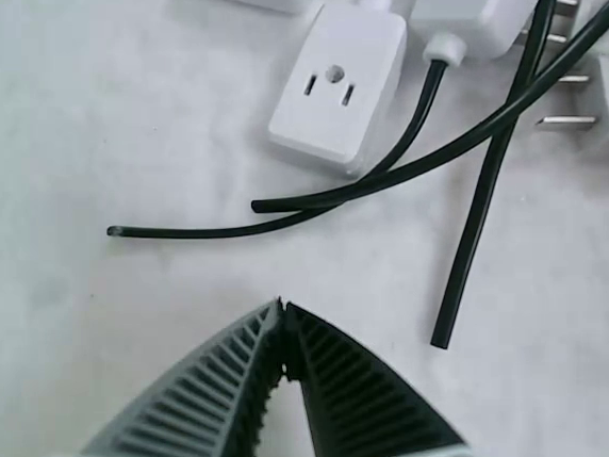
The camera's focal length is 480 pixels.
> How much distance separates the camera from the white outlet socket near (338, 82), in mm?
From the lens, the white outlet socket near (338, 82) is about 124 mm away.
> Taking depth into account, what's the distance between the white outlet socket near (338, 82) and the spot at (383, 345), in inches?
The distance separating the white outlet socket near (338, 82) and the spot at (383, 345) is roughly 2.7 in.
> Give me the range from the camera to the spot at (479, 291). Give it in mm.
Seen from the camera, the spot at (479, 291) lies at a depth of 126 mm.
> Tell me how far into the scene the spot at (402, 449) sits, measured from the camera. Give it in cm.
The spot at (402, 449) appears at a camera distance of 8.2 cm.
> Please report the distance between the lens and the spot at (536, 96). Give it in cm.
The distance from the camera to the spot at (536, 96) is 11.5 cm.
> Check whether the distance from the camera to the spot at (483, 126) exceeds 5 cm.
Yep
